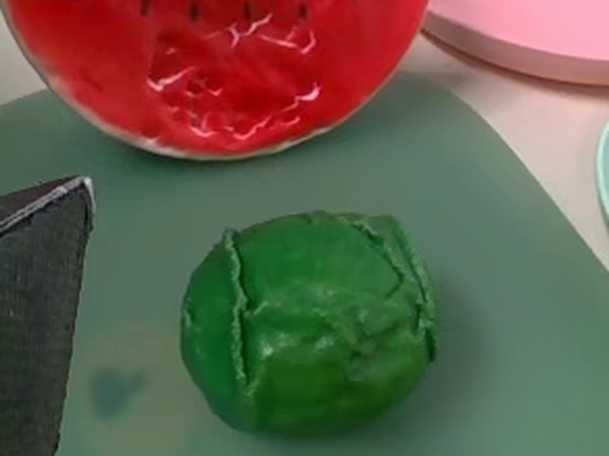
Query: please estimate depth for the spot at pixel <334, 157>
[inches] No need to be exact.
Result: 12in
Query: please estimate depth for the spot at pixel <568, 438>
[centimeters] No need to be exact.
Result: 21cm
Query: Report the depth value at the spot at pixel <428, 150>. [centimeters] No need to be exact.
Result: 31cm
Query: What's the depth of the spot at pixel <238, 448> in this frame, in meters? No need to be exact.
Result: 0.21m
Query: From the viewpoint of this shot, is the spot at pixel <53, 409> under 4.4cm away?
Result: no
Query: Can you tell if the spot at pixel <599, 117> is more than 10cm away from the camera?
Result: yes
